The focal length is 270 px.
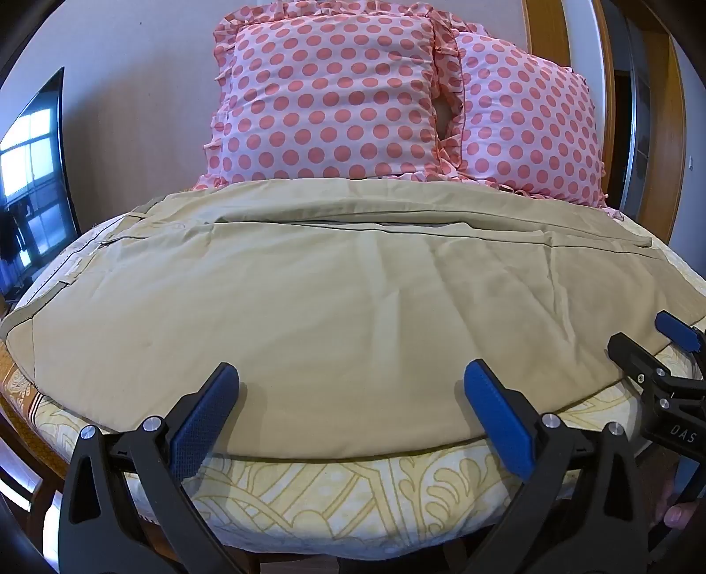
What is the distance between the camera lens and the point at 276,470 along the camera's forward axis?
0.08 metres

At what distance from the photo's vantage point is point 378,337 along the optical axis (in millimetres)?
142

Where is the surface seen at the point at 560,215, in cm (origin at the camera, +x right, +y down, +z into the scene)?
(30.5, -10.7, 30.5)

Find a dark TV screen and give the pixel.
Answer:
[31, 177]

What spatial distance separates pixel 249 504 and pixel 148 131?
815 mm

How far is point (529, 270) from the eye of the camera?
193mm

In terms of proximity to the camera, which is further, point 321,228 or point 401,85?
point 401,85

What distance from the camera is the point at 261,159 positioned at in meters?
0.43

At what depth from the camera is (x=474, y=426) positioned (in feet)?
0.32

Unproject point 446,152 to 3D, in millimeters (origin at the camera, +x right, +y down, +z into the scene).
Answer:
(197, -284, 497)

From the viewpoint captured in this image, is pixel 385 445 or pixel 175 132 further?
pixel 175 132

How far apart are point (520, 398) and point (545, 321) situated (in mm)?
95

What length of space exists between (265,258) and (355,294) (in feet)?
0.29

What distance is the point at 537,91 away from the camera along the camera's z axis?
0.34 m

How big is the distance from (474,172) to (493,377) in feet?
1.58

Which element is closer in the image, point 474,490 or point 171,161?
point 474,490

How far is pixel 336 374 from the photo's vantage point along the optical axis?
0.12 meters

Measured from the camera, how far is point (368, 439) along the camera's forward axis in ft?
0.31
